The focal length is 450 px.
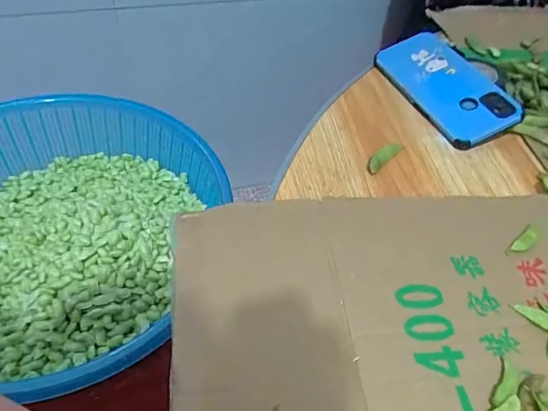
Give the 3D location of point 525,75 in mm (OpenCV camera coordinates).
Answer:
(277, -143, 499)

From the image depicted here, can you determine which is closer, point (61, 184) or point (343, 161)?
point (343, 161)

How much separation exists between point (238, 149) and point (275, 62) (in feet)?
0.87

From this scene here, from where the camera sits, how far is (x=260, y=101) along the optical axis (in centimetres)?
111.6

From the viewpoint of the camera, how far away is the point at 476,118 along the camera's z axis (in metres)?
0.45

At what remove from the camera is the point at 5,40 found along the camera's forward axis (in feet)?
2.07

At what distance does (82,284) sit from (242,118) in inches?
29.13

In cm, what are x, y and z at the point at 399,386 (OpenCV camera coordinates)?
(9.8, 14.0, 35.2)

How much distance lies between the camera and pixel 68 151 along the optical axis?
0.66 metres

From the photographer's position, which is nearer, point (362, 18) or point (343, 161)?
point (343, 161)

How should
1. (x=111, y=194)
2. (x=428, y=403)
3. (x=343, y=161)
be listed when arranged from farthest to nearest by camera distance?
(x=111, y=194) > (x=343, y=161) > (x=428, y=403)

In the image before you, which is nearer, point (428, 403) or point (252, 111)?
point (428, 403)

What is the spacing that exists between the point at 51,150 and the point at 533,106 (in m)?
0.61

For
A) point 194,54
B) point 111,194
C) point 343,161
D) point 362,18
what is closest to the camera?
point 343,161

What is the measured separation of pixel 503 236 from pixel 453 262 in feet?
0.18

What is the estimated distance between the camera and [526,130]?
464mm

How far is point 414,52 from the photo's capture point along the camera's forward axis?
505mm

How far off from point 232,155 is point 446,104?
0.81 meters

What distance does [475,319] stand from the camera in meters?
0.32

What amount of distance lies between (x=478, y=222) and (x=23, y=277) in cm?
45.5

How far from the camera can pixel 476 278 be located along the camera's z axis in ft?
1.12

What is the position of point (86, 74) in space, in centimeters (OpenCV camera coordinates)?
(-32.2, -22.6, 77.9)

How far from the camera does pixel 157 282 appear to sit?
1.603 ft
